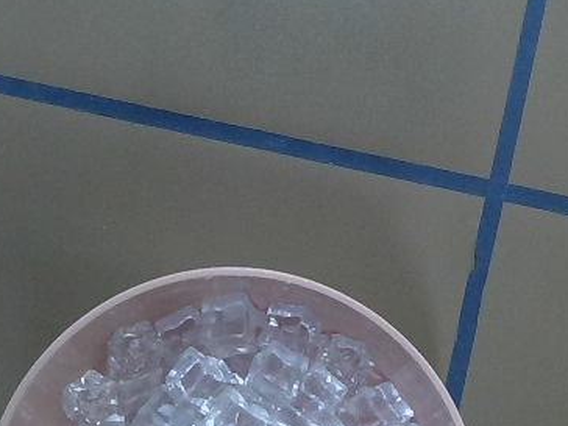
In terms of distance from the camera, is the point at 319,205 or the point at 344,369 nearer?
the point at 344,369

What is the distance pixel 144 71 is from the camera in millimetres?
389

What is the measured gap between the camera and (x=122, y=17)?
38.9cm

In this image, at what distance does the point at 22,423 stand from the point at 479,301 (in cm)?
23.9

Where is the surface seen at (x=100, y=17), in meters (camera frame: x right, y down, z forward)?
(-0.099, -0.105, 0.389)

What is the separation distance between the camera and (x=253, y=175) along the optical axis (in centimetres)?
38.9

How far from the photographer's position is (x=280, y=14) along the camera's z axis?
0.39 meters

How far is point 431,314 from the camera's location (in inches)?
15.42

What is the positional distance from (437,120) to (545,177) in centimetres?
6.6

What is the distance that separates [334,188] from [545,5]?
0.498 feet

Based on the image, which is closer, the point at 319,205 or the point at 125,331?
the point at 125,331

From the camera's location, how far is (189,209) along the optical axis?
0.39 m

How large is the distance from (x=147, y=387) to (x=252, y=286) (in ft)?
0.25

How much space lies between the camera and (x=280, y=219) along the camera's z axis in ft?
1.28

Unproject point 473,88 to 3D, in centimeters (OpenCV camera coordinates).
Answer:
(10.2, -6.8, 39.7)

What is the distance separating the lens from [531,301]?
0.39 m

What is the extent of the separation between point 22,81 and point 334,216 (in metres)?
0.18

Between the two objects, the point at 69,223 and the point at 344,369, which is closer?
the point at 344,369

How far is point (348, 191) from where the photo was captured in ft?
1.28

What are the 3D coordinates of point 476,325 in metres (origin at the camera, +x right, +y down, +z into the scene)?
(0.104, 0.061, 0.393)

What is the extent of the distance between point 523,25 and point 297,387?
9.09 inches
